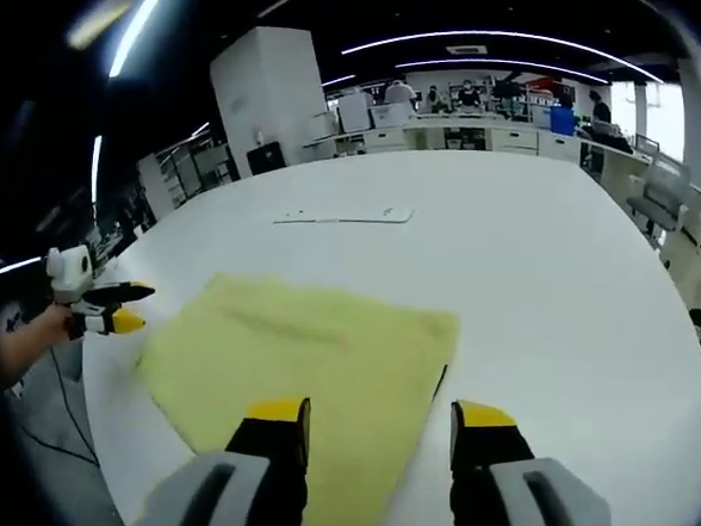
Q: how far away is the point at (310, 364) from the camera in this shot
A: Relative to the camera, the point at (310, 364) sits at a depth of 19.1 centimeters.
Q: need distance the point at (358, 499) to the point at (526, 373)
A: A string stretched from the point at (358, 499) to the point at (526, 373) would measure 15.1 centimeters.
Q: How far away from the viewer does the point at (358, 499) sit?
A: The camera's distance to the point at (358, 499) comes out to 9.9 centimeters.
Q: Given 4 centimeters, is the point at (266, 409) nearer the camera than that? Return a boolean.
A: false
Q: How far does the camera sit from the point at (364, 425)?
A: Along the camera's viewing axis, the point at (364, 425) is 14.0 centimeters out.
